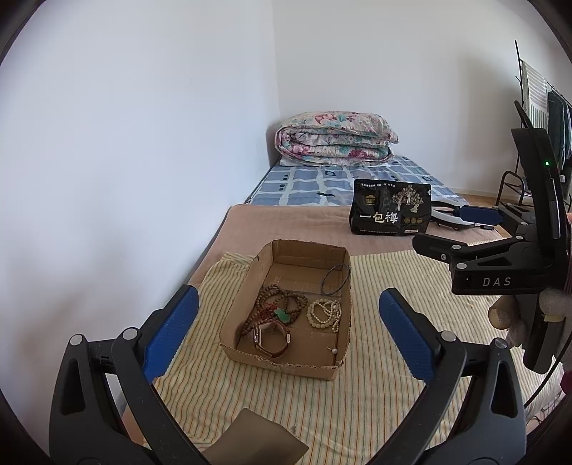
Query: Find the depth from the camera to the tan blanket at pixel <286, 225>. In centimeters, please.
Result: Approx. 65.0 cm.
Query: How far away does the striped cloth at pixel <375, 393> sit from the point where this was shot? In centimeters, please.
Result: Approx. 22.3 cm.
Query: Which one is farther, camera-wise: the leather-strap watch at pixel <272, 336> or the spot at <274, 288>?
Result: The spot at <274, 288>.
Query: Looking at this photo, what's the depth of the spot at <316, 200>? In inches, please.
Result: Approx. 32.2 in.
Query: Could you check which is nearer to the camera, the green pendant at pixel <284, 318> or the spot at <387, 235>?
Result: The green pendant at pixel <284, 318>.
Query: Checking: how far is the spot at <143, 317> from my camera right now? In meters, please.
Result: Approx. 0.316 m.
